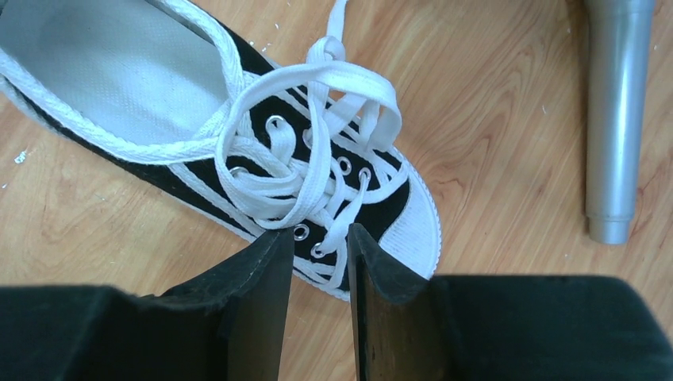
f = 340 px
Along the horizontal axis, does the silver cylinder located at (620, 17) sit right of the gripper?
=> Yep.
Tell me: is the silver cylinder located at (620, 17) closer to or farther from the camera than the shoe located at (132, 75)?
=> Farther.
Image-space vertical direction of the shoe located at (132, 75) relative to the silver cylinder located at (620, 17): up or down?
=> Down.
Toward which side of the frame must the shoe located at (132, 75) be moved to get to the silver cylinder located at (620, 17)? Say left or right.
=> Right.
